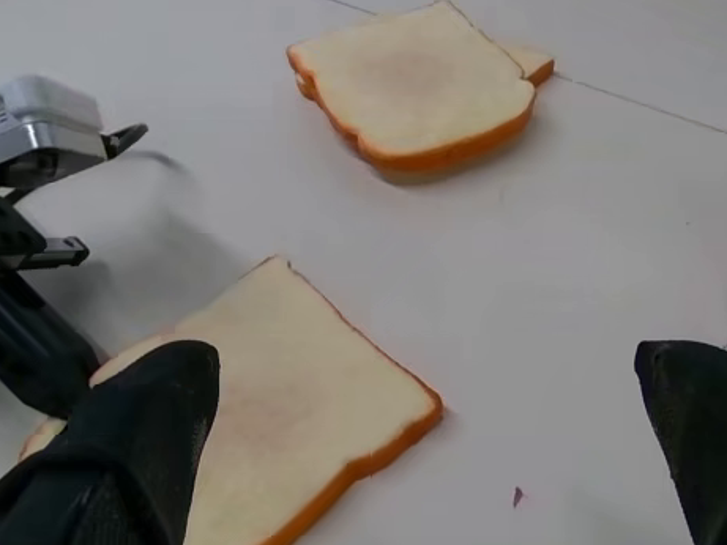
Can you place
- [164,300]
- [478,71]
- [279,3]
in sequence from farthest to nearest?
[279,3] > [478,71] > [164,300]

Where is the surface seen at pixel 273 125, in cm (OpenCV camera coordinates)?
(-5.4, -8.8, 37.7)

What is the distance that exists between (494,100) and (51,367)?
0.800ft

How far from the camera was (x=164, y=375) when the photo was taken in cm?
8.8

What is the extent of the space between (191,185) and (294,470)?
0.618ft

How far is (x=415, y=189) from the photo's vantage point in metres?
0.320

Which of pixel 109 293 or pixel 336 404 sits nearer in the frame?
pixel 336 404

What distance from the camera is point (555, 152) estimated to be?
0.326 meters

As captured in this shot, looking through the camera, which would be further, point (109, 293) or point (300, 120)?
point (300, 120)

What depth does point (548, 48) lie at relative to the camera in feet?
1.298

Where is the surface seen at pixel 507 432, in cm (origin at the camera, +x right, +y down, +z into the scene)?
(5.2, 5.8, 22.0)

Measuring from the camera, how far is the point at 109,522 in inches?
2.52

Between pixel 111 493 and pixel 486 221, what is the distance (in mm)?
252

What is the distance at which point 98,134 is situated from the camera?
264 millimetres

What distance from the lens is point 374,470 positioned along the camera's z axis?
0.710 ft

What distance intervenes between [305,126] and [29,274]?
0.171 m

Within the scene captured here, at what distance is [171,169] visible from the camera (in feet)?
1.176

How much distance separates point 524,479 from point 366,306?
0.099m

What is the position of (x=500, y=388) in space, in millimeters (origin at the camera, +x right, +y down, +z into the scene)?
(52, 44, 233)

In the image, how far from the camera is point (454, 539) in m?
0.196

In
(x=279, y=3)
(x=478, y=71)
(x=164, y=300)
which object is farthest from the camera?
(x=279, y=3)

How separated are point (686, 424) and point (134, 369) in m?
0.080

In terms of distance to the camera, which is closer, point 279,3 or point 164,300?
point 164,300
